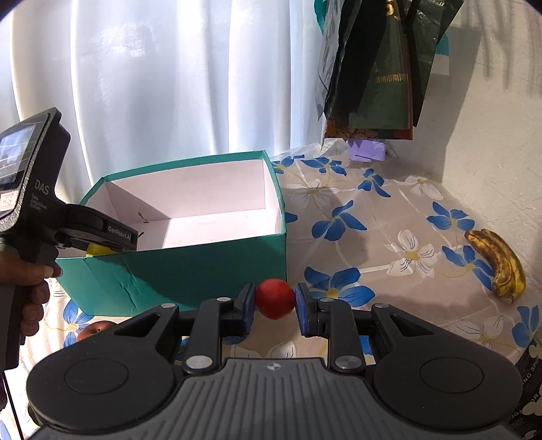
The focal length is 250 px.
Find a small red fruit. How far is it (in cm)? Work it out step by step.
Location: (275, 297)
Opposite edges: (258, 307), (291, 288)
Span in pixels = √((291 − 258)² + (307 − 288)²) = 38 px
True span ≈ 1.9 cm
Distance = focal length × true span ÷ span in pixels = 250 × 1.9 ÷ 38 = 12.5 cm
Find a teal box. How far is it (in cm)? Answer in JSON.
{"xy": [207, 217], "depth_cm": 42.6}
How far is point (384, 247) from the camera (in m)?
0.35
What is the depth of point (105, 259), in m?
0.20
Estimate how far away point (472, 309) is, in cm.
24.6
